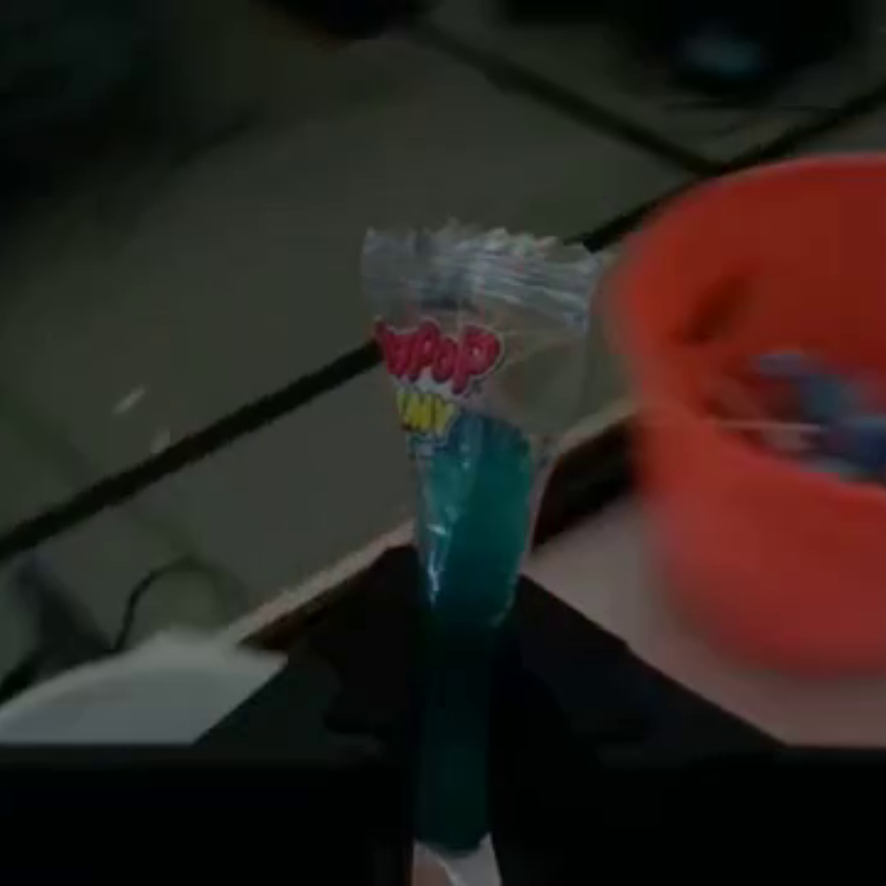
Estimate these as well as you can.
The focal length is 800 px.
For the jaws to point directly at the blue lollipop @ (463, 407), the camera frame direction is up.
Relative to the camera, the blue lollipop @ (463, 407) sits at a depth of 9 cm.
